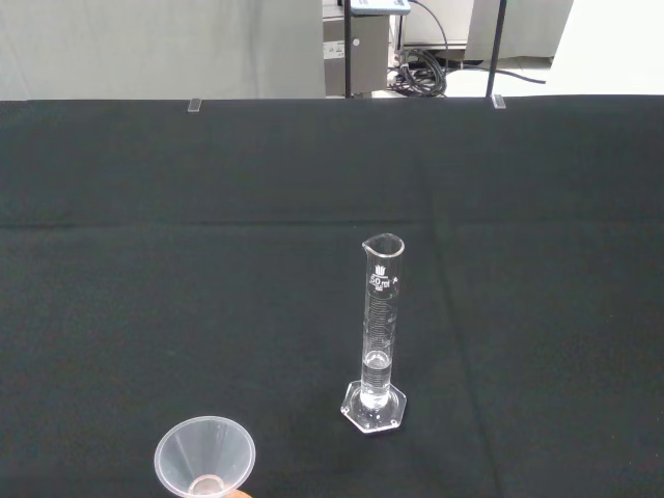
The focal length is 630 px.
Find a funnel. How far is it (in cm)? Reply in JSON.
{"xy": [205, 455], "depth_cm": 43.2}
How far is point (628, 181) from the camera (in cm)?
87.9
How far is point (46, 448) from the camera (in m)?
0.559
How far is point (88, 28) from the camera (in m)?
1.931
